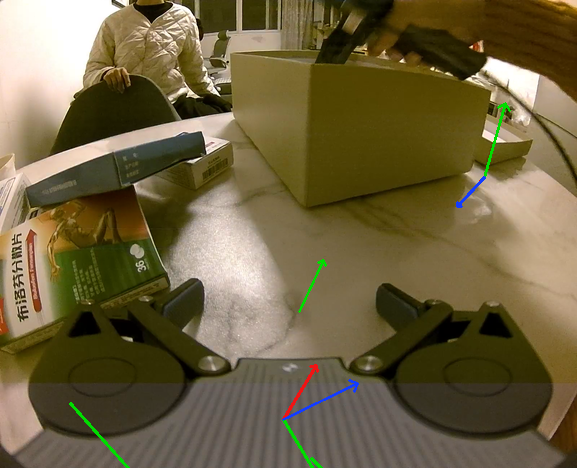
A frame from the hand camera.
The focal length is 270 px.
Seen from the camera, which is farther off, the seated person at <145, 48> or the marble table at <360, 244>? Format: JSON {"result": "seated person"}
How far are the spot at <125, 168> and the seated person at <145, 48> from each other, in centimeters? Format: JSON {"result_cm": 97.1}
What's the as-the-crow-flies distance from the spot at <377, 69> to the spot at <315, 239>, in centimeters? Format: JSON {"result_cm": 13.1}
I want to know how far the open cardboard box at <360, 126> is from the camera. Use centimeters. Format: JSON {"result_cm": 18.5}
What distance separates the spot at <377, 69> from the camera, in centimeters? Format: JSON {"result_cm": 15.9}
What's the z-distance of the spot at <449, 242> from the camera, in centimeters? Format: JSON {"result_cm": 19.2}
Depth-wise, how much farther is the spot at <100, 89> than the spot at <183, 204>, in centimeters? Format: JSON {"result_cm": 35.8}
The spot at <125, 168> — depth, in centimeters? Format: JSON {"result_cm": 13.2}
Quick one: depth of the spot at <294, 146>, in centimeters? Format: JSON {"result_cm": 20.0}
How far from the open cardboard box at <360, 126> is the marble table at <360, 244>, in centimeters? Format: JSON {"result_cm": 8.7}
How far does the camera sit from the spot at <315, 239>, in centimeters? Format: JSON {"result_cm": 19.3}
